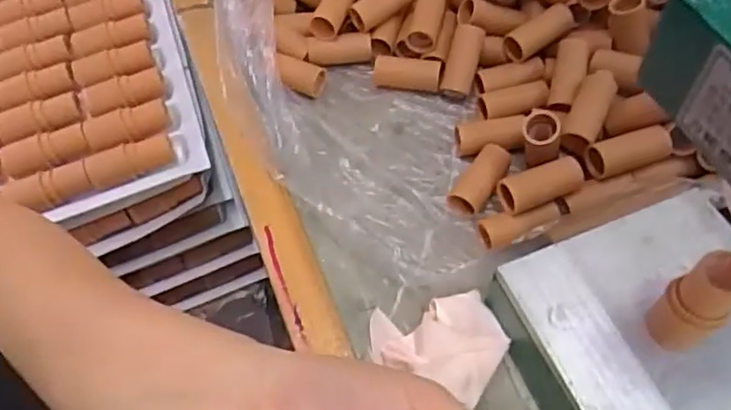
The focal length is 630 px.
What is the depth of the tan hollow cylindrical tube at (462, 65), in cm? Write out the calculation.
Edge pixels: (471, 24), (451, 96)
Physical size ≈ 5.0 cm
Apparent size = √((471 − 451)² + (96 − 24)²) = 75 px
Depth = focal length × physical size / apparent size = 630 × 5.0 / 75 = 42.0 cm
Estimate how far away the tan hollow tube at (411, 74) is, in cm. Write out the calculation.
Edge pixels: (372, 70), (439, 77)
Physical size ≈ 4.6 cm
Apparent size = √((439 − 372)² + (77 − 70)²) = 67 px
Depth = focal length × physical size / apparent size = 630 × 4.6 / 67 = 43.3 cm
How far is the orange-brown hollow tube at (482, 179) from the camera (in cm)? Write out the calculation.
Edge pixels: (501, 146), (458, 210)
Physical size ≈ 4.7 cm
Apparent size = √((501 − 458)² + (210 − 146)²) = 77 px
Depth = focal length × physical size / apparent size = 630 × 4.7 / 77 = 38.5 cm
